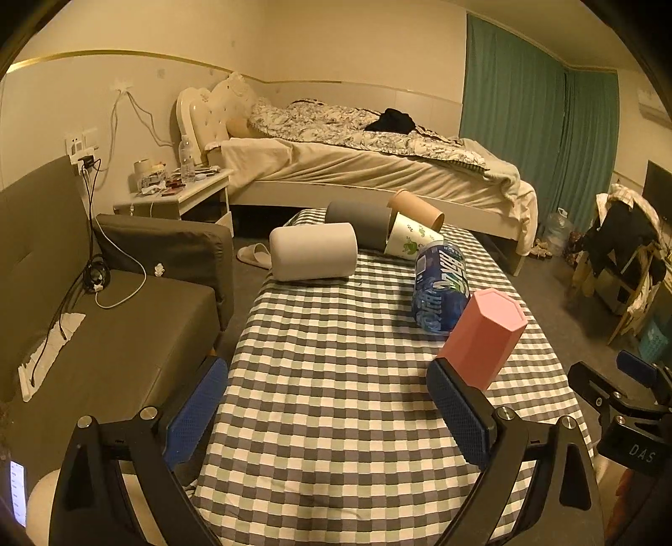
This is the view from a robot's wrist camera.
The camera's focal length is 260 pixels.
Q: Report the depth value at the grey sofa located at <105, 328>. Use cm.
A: 46.3 cm.
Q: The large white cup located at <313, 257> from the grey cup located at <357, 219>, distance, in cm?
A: 12.5 cm.
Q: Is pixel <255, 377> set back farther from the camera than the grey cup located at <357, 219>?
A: No.
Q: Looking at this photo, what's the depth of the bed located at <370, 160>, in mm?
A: 1145 mm.
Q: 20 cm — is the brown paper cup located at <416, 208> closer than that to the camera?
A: No.
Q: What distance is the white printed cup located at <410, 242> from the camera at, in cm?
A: 35.9 cm.
